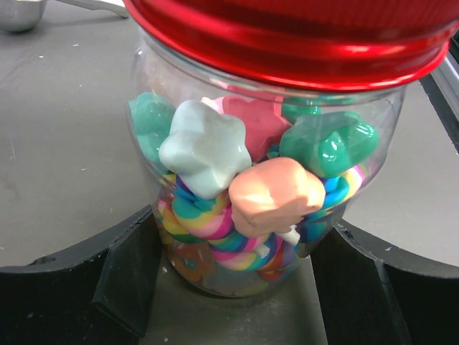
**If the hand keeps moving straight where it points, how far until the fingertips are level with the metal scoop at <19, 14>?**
15.5 cm

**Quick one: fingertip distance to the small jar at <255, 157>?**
8.8 cm

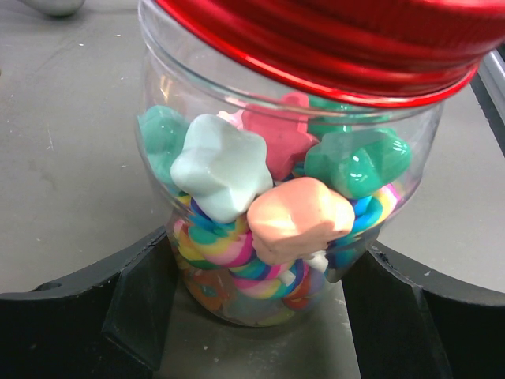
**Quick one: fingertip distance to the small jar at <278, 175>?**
8.6 cm

